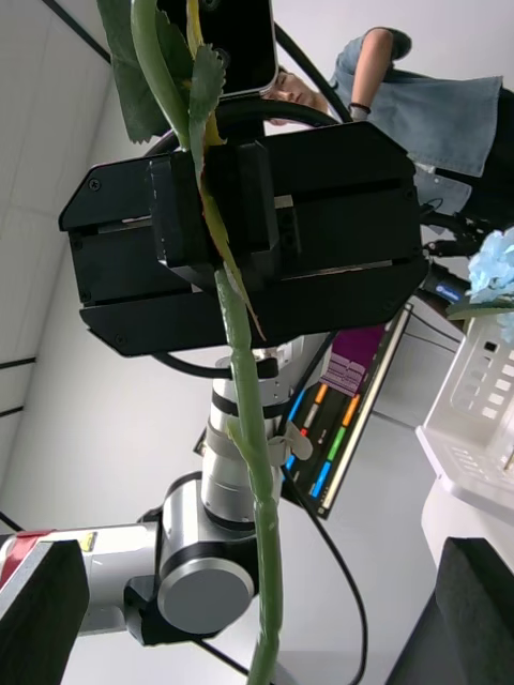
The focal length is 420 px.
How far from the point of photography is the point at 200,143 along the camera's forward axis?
87 mm

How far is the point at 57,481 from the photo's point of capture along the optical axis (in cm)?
265.4

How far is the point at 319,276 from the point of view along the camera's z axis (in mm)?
131

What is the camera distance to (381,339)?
1.999m

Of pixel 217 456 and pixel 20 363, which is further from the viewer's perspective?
pixel 20 363

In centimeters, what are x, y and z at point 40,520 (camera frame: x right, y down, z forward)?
(-137.1, 114.7, 270.5)

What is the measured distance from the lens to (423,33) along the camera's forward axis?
198.5 centimetres

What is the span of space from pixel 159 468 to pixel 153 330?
2.509 m

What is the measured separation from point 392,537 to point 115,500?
163.3cm

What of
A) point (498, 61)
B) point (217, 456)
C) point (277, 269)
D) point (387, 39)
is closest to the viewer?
point (277, 269)

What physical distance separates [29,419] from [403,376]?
228.4cm

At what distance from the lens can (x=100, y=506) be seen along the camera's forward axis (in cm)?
259.2

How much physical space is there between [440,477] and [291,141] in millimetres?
511

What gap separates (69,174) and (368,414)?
209.9 centimetres

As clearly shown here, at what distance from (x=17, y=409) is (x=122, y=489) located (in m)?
0.864

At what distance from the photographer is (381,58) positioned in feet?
3.999

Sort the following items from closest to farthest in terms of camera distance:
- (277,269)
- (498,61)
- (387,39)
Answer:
(277,269) < (387,39) < (498,61)

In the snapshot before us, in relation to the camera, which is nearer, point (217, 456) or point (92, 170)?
point (92, 170)

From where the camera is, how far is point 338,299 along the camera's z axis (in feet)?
0.433

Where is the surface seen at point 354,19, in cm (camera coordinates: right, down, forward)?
(51.0, -160.3, 205.4)

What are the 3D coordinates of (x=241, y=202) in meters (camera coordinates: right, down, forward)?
(-0.002, -0.030, 0.088)

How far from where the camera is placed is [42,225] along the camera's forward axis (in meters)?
2.370
